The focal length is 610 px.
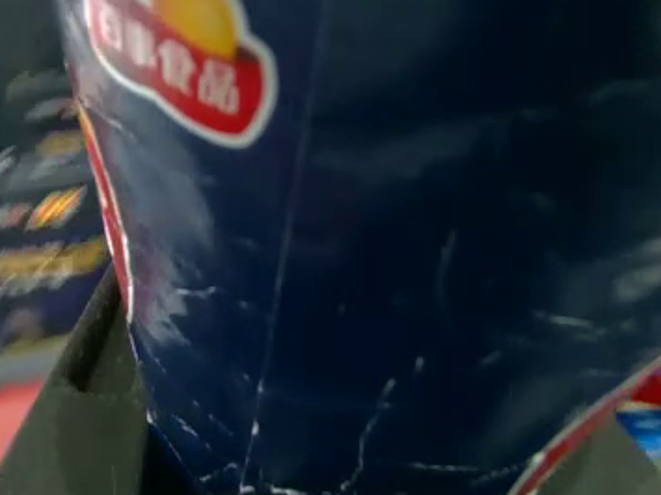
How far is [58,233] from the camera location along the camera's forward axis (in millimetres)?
292

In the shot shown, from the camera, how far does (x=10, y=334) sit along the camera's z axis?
12.18 inches

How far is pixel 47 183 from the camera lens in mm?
280

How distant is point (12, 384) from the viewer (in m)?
0.301

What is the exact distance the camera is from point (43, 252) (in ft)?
0.962
